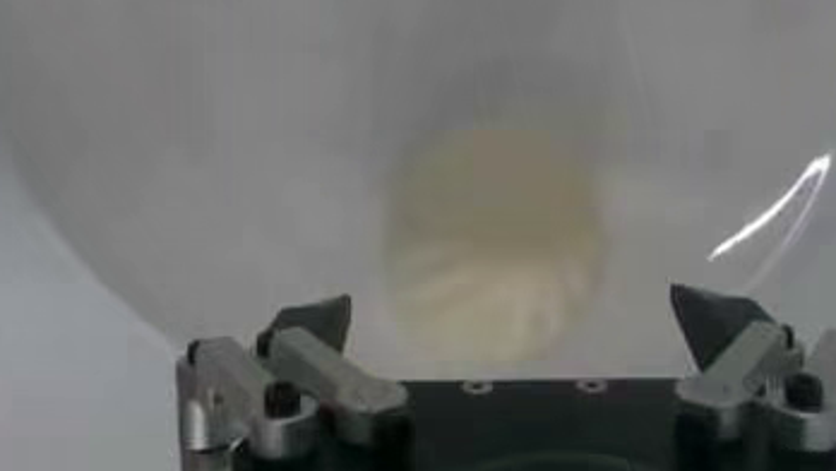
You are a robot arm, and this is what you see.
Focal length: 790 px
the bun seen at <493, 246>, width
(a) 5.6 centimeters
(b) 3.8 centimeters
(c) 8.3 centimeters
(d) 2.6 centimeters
c

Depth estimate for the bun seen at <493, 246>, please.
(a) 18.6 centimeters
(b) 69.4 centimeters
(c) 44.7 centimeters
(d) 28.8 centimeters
d

